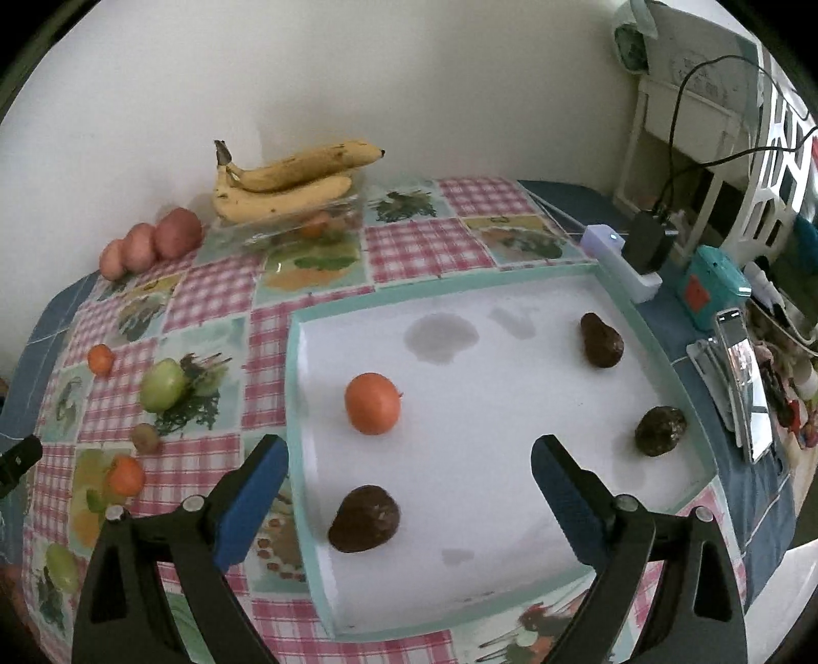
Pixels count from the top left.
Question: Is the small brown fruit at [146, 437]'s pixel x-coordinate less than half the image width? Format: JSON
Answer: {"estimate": "yes"}

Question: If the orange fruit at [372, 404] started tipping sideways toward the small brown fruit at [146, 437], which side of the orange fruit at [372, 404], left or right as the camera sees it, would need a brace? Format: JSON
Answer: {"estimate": "left"}

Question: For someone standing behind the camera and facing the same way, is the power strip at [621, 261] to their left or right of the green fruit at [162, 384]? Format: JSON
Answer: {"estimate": "right"}

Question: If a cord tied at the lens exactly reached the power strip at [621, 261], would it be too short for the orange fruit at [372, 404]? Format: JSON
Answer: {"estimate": "no"}

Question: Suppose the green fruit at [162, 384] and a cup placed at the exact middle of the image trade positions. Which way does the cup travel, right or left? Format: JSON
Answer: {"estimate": "left"}

